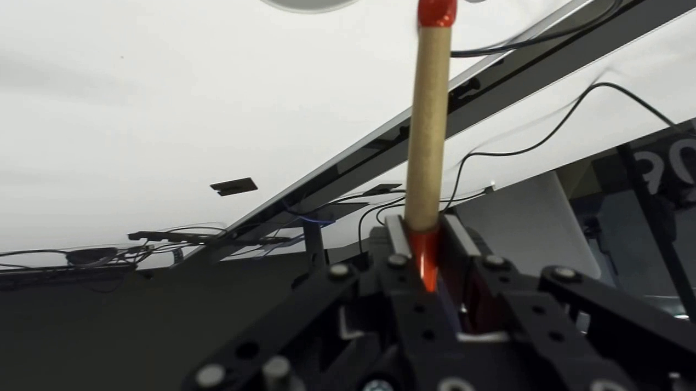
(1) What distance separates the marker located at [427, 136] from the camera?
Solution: The camera is 160 mm from the marker located at [427, 136].
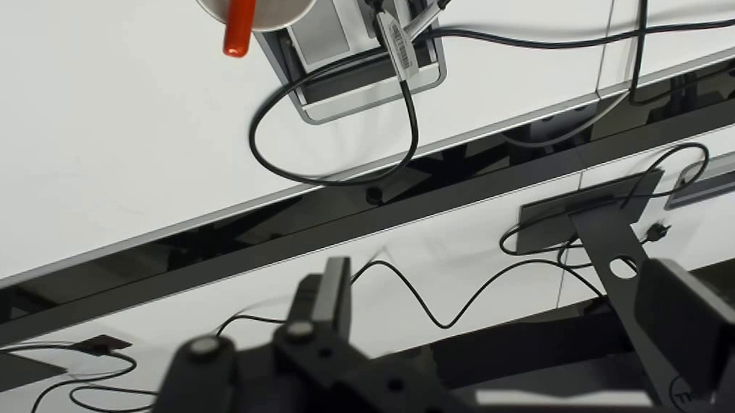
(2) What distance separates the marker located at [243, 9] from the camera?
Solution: The camera is 337 mm from the marker located at [243, 9].
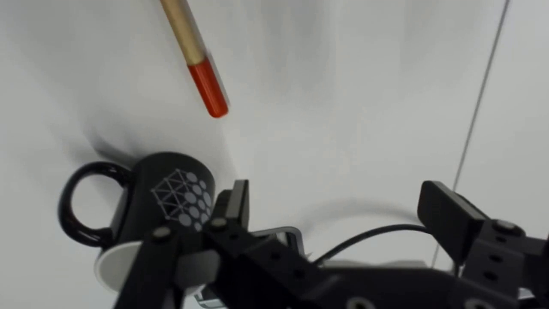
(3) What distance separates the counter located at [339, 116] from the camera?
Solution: The camera is 280 mm from the counter located at [339, 116].
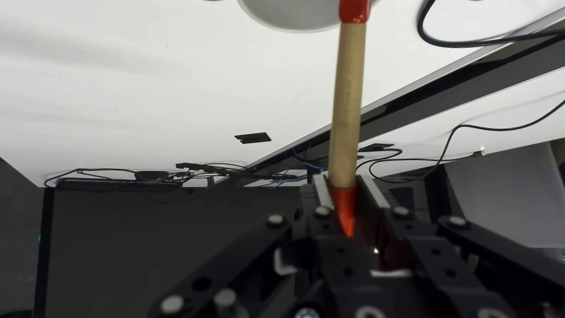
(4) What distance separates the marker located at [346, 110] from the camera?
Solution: The camera is 152 mm from the marker located at [346, 110].
